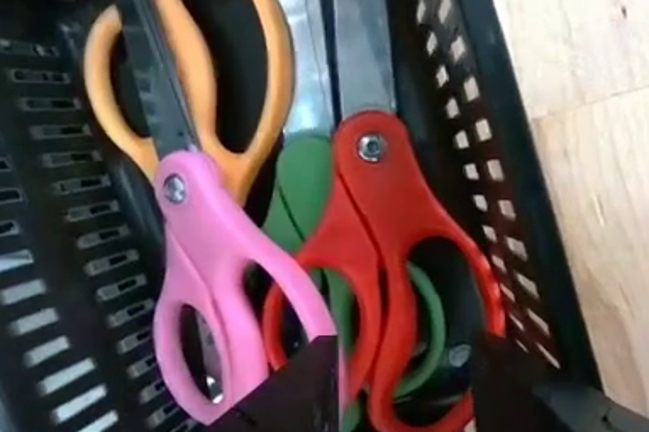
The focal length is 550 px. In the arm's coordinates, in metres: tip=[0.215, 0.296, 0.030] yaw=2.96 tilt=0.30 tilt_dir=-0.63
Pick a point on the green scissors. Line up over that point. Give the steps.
Green scissors: pixel (304, 163)
Spot straight below the gripper: (433, 330)
Error right in the picture ≈ -0.029 m
Error up in the picture ≈ 0.038 m
Picture right, in the arm's axes = (cos(yaw), sin(yaw)) = (cos(2.96), sin(2.96)) = (-0.984, 0.181)
Picture up, in the arm's axes = (-sin(yaw), cos(yaw)) = (-0.181, -0.984)
Move = error right × picture right + error up × picture up = -0.029 × (-0.984, 0.181) + 0.038 × (-0.181, -0.984) = (0.022, -0.043) m
Target = tip + move = (0.215, 0.296) + (0.022, -0.043) = (0.237, 0.253) m
Distance to move = √(0.022² + (-0.043)²) = 0.048 m
Lined up before the move (within 0.02 m)? 0.048 ≥ 0.02, so no
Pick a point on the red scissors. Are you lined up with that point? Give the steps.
Red scissors: pixel (383, 216)
Spot straight below the gripper: (433, 330)
Error right in the picture ≈ -0.010 m
Error up in the picture ≈ 0.028 m
Picture right, in the arm's axes = (cos(yaw), sin(yaw)) = (cos(2.96), sin(2.96)) = (-0.984, 0.181)
Picture up, in the arm's axes = (-sin(yaw), cos(yaw)) = (-0.181, -0.984)
Move = error right × picture right + error up × picture up = -0.010 × (-0.984, 0.181) + 0.028 × (-0.181, -0.984) = (0.005, -0.029) m
Target = tip + move = (0.215, 0.296) + (0.005, -0.029) = (0.220, 0.267) m
Distance to move = √(0.005² + (-0.029)²) = 0.029 m
Lined up (within 0.02 m)? 0.029 ≥ 0.02, so no
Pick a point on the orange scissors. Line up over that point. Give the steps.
Orange scissors: pixel (190, 56)
Spot straight below the gripper: (433, 330)
Error right in the picture ≈ -0.054 m
Error up in the picture ≈ 0.061 m
Picture right, in the arm's axes = (cos(yaw), sin(yaw)) = (cos(2.96), sin(2.96)) = (-0.984, 0.181)
Picture up, in the arm's axes = (-sin(yaw), cos(yaw)) = (-0.181, -0.984)
Move = error right × picture right + error up × picture up = -0.054 × (-0.984, 0.181) + 0.061 × (-0.181, -0.984) = (0.042, -0.070) m
Target = tip + move = (0.215, 0.296) + (0.042, -0.070) = (0.257, 0.226) m
Distance to move = √(0.042² + (-0.070)²) = 0.082 m
Lined up before the move (within 0.02 m)? 0.082 ≥ 0.02, so no
